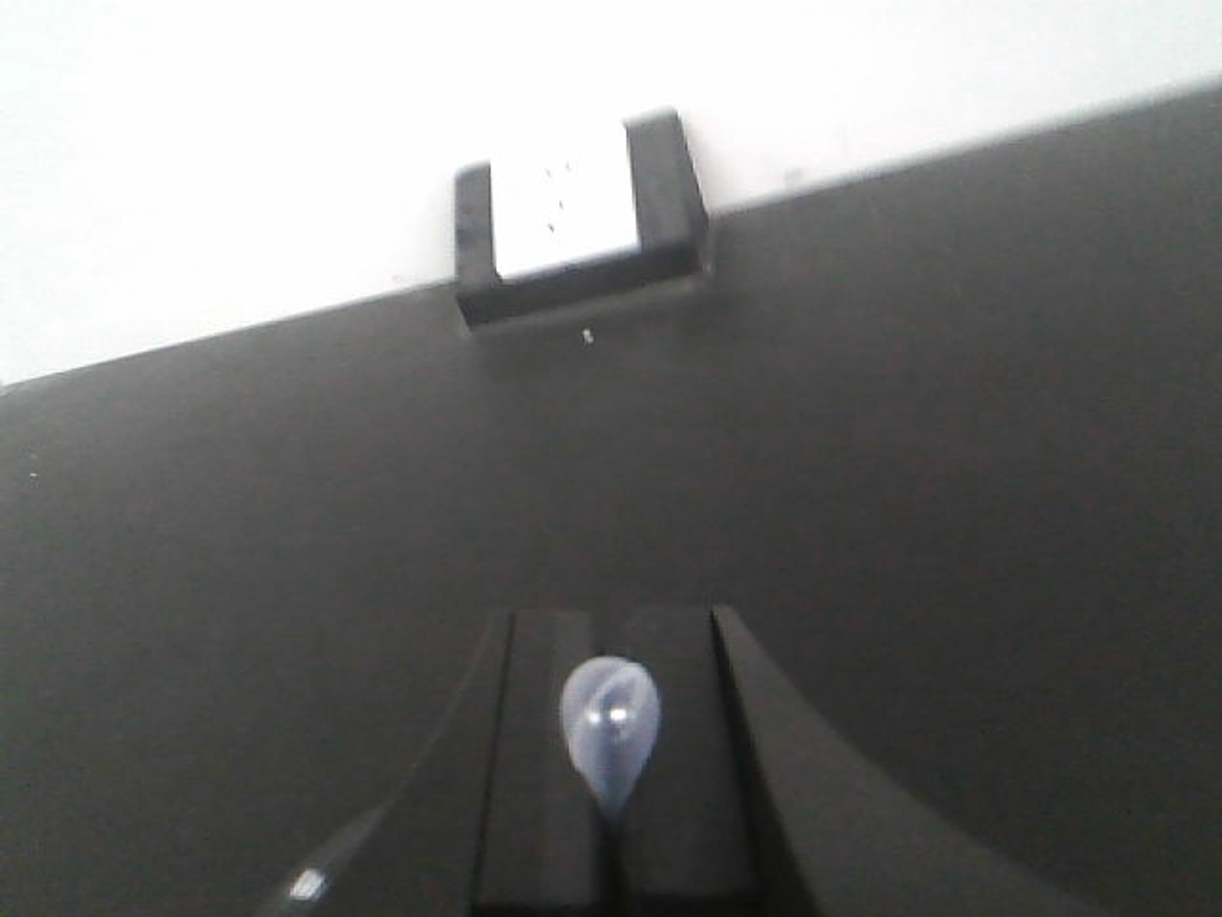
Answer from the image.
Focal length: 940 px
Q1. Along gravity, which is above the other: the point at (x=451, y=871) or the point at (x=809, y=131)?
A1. the point at (x=451, y=871)

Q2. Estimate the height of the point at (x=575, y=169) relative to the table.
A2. 6.0 centimetres

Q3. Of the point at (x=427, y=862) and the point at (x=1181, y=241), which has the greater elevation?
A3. the point at (x=427, y=862)

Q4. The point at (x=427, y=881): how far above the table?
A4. 15.9 centimetres

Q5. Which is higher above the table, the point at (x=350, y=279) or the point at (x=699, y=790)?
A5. the point at (x=699, y=790)

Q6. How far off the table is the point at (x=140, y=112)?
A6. 15.5 centimetres

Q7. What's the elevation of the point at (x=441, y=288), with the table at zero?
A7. 0.0 centimetres

